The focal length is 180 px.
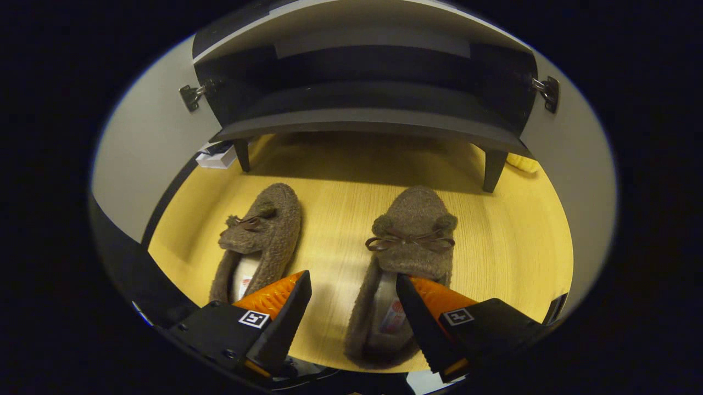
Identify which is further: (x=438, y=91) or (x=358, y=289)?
(x=438, y=91)

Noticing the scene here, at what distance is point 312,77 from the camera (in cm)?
31.9

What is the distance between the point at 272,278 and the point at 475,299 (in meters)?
0.239

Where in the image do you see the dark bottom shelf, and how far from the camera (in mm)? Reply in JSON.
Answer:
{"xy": [373, 118], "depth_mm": 176}

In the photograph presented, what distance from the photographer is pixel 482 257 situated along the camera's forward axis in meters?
0.175

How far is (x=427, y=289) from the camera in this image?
103mm

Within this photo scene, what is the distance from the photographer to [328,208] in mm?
249

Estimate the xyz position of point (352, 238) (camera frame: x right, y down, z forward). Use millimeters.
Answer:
(0, 52, 217)

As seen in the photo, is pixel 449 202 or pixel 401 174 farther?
pixel 401 174

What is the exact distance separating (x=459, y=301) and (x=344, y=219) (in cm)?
18.1

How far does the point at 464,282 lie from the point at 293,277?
19.3 centimetres

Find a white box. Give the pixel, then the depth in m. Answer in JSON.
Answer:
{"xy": [217, 156], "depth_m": 0.317}

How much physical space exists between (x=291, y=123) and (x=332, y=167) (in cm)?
12.7

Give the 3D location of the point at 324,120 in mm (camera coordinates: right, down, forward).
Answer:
(-32, -108, 183)

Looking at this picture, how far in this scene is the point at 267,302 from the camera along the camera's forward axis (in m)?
0.085

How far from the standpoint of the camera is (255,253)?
17.3 centimetres

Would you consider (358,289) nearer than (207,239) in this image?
Yes

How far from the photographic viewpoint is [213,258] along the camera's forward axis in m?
0.196

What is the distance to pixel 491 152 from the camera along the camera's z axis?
18.5cm
